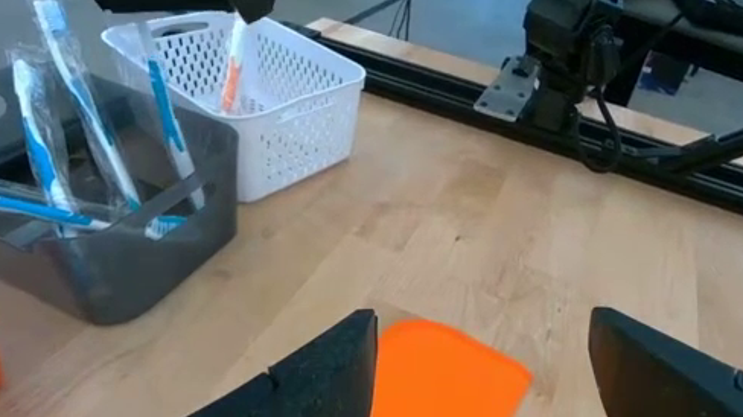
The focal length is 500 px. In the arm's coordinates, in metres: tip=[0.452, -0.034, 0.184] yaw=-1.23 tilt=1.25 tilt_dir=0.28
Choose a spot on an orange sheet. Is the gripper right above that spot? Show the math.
Orange sheet: at (434, 402)
Going straight down, the gripper lands: below the picture
Gap right in the picture ≈ 0.021 m
Gap up in the picture ≈ 0.095 m
Picture right, in the arm's axes = (cos(yaw), sin(yaw)) = (cos(-1.23), sin(-1.23)) = (0.334, -0.942)
Picture up, in the arm's axes = (-sin(yaw), cos(yaw)) = (0.942, 0.334)
Move = gap right × picture right + gap up × picture up = 0.021 × (0.334, -0.942) + 0.095 × (0.942, 0.334) = (0.097, 0.012) m
Target = tip + move = (0.452, -0.034) + (0.097, 0.012) = (0.549, -0.022) m
Distance to move = √(0.097² + 0.012²) = 0.098 m
Lined up (within 0.02 m)? 0.098 ≥ 0.02, so no
